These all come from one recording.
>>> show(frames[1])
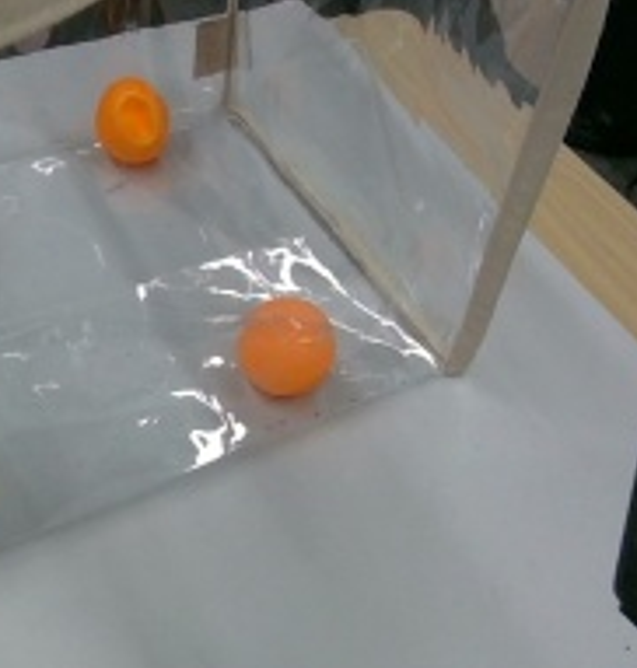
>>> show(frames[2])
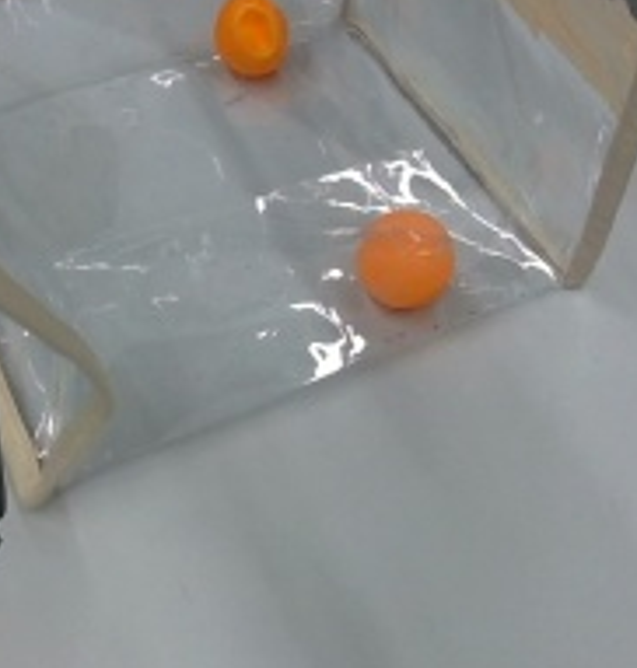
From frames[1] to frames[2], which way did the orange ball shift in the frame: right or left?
right
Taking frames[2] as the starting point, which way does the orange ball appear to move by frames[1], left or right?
left
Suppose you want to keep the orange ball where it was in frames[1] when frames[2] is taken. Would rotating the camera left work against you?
yes
